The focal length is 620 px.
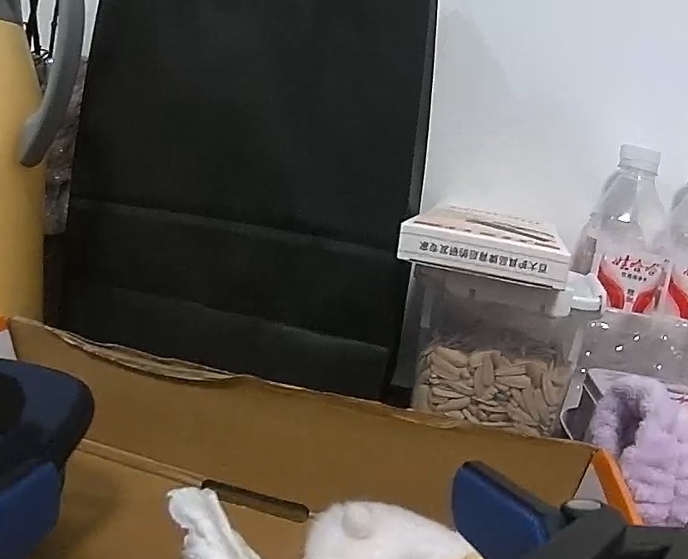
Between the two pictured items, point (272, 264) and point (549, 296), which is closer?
point (549, 296)

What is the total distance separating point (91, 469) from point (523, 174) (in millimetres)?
379

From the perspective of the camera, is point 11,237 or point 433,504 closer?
point 433,504

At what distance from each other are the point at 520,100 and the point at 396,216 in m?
0.17

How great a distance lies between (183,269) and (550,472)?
0.915 feet

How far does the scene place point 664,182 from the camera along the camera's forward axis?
0.45m

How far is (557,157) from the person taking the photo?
1.541ft

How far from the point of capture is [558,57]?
0.46 metres

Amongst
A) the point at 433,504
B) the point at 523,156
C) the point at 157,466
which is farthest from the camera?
the point at 523,156

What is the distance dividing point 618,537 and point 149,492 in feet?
0.87

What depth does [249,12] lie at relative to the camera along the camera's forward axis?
391 millimetres

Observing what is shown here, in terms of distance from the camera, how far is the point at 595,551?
3.00 inches

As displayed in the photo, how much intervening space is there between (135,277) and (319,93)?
187 mm

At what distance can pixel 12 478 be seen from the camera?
10.2cm

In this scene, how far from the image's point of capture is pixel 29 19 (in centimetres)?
35.6

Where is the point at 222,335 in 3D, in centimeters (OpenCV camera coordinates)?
(-8.4, 3.9, 42.2)

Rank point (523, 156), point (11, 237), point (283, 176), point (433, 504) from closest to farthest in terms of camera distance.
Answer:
1. point (433, 504)
2. point (11, 237)
3. point (283, 176)
4. point (523, 156)

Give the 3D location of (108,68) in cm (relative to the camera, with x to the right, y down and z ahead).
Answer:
(-17.0, -16.0, 41.9)

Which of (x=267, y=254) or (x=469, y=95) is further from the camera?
(x=469, y=95)

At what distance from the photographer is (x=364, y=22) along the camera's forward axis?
36.7cm

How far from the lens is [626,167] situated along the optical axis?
434 millimetres

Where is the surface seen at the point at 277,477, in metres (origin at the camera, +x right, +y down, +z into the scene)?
(-0.032, 0.099, 0.299)

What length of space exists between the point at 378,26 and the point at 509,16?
15.5 centimetres
